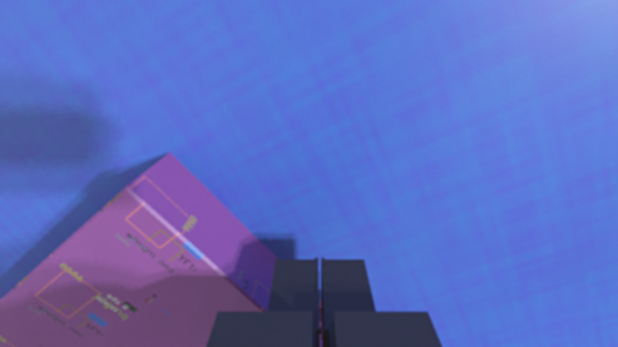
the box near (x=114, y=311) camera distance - 4.3 in
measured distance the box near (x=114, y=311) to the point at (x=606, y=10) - 7.0 in
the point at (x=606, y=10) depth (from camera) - 3.7 in
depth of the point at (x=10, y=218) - 5.2 in
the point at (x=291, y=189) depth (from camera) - 4.8 in
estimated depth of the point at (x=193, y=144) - 4.6 in
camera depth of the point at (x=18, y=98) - 4.4 in
